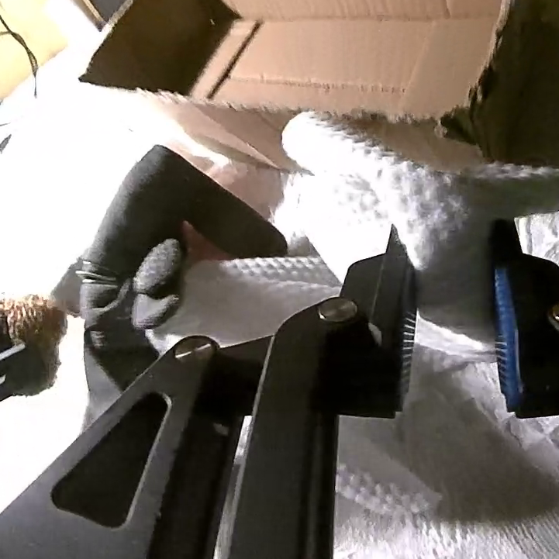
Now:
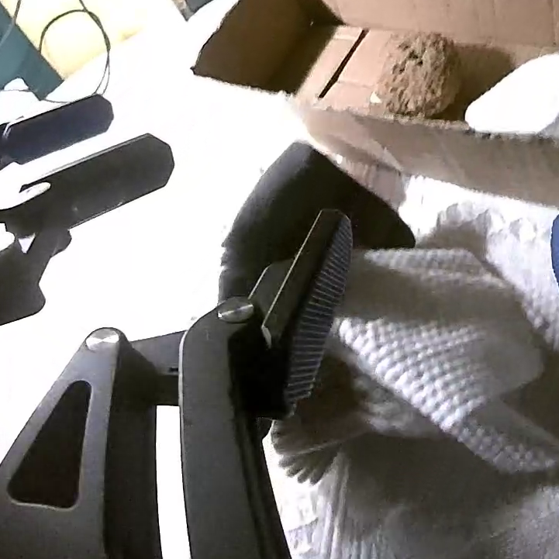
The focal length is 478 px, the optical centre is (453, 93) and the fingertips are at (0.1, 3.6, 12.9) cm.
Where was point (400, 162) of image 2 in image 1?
[270, 158]
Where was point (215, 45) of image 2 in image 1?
[108, 52]
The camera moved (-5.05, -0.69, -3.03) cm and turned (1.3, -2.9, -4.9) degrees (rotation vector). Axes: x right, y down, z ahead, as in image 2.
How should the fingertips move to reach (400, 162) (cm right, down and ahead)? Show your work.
Match in image 1: (270, 158)
Lens distortion: too large to triangulate
Depth ~ 24.9 cm
Right of the camera = (x - centre x) * depth / focal length = (400 - 453) * 24.9 / 478 = -2.8 cm
Down from the camera = (y - centre y) * depth / focal length = (162 - 93) * 24.9 / 478 = 3.6 cm
Offset = (right, down, depth) - fingertips = (-2.8, 3.6, 24.9) - (0.1, 3.6, 12.9) = (-2.9, 0.0, 12.0) cm
Would closing now pinch that exact spot? no
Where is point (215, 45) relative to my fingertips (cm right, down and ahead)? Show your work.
Match in image 1: (108, 52)
Lens distortion: too large to triangulate
Depth ~ 29.6 cm
Right of the camera ~ -16.2 cm
Down from the camera ~ -3.3 cm
Offset = (right, down, depth) - fingertips = (-16.2, -3.3, 29.6) - (0.1, 3.6, 12.9) = (-16.3, -6.9, 16.7) cm
Would closing now pinch that exact spot? no
